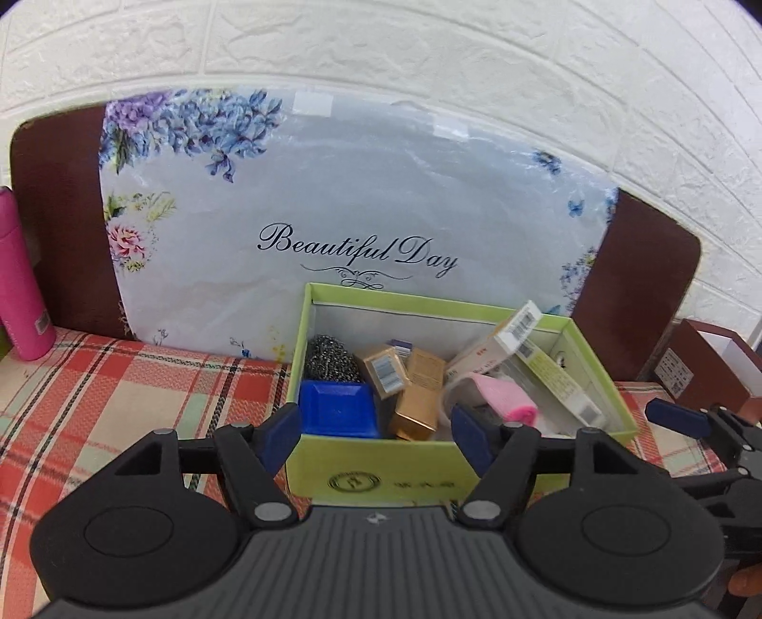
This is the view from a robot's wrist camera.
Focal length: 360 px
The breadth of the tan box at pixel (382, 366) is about 3 centimetres.
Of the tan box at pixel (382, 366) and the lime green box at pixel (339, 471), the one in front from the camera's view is the lime green box.
